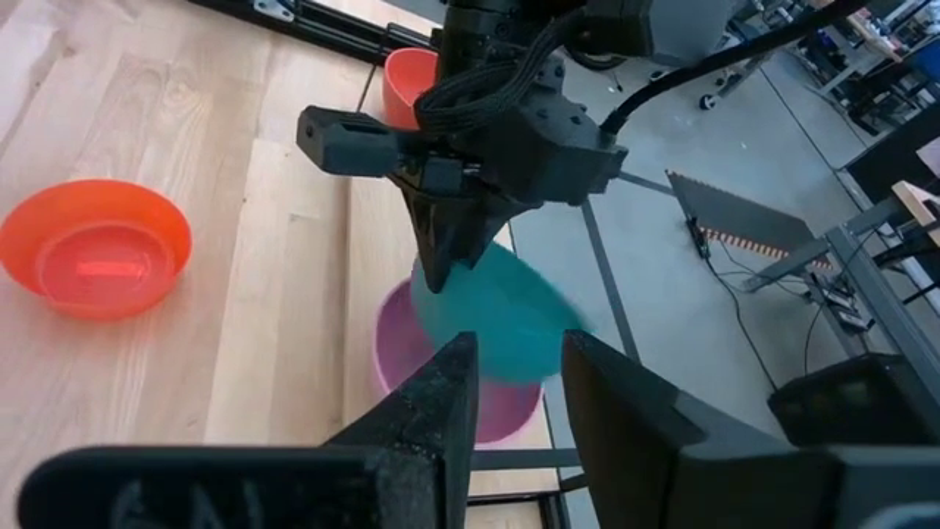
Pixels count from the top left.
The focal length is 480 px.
How far do I need to slide sideways to line up with the orange bowl at 96,240?
Around 33.1 cm to the left.

What is the depth gap between the gripper fingertips and the orange bowl at 96,240, along the approach direction only?
The orange bowl at 96,240: 28.6 cm.

Whether the pink bowl at 397,324 is to the gripper's right.
no

How far ahead along the tool axis is the teal bowl at 497,300 from the TCP?
17.4 cm ahead.

Is the pink bowl at 397,324 beyond where the jaws end up after a 10 cm advance along their pointing direction?
yes

